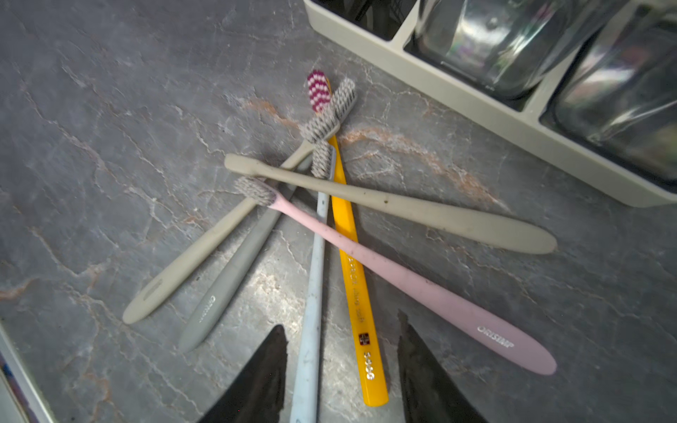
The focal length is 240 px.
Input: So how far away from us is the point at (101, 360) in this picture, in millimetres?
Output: That's 162 mm.
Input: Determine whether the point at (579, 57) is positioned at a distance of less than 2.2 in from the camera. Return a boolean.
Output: False
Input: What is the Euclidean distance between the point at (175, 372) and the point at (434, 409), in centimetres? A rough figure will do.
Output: Best guess: 17 cm.
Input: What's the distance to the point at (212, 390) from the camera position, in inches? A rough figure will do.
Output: 6 in or so.
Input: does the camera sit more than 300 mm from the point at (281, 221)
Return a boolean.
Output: False
